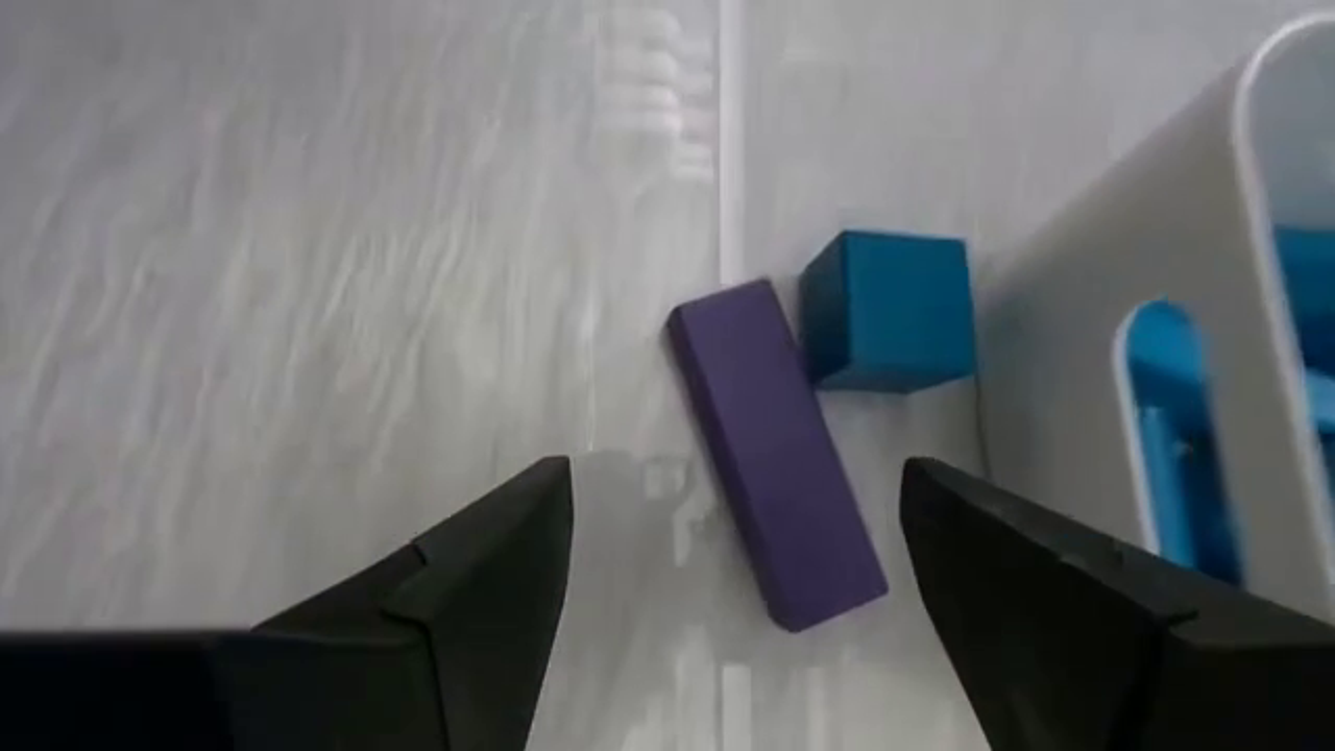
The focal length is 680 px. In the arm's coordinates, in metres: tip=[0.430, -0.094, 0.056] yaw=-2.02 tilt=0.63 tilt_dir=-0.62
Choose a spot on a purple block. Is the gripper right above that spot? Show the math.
Purple block: at (777, 485)
Where the gripper would land: (679, 513)
Error right in the picture ~ 0.019 m
Error up in the picture ~ 0.005 m
Picture right, in the arm's axes = (cos(yaw), sin(yaw)) = (cos(-2.02), sin(-2.02)) = (-0.434, -0.901)
Picture up, in the arm's axes = (-sin(yaw), cos(yaw)) = (0.901, -0.434)
Move = error right * picture right + error up * picture up = 0.019 * (-0.434, -0.901) + 0.005 * (0.901, -0.434) = (-0.004, -0.019) m
New position = tip + move = (0.430, -0.094) + (-0.004, -0.019) = (0.426, -0.113) m
Distance to move = sqrt((-0.004)**2 + (-0.019)**2) = 0.019 m
Lined up (within 0.02 m)? 0.019 < 0.02, so yes
